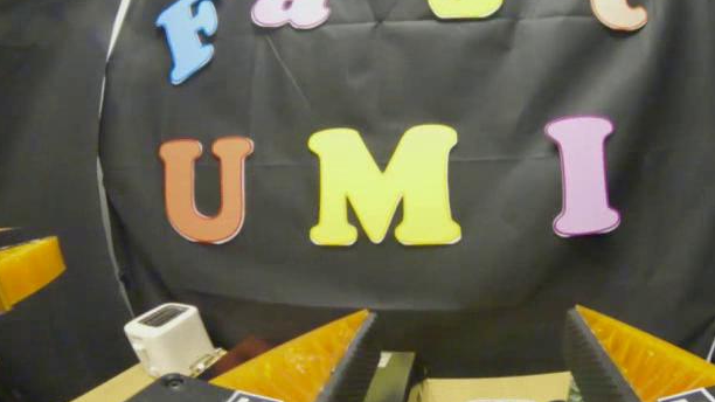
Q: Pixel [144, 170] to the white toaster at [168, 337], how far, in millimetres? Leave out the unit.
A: 510
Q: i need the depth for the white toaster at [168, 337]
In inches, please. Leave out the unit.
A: 31.0
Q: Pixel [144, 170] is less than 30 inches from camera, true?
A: no
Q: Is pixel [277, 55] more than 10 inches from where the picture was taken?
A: yes
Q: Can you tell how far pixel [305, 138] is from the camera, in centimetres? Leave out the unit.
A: 85.8
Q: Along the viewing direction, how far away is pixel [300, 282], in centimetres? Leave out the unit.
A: 87.2
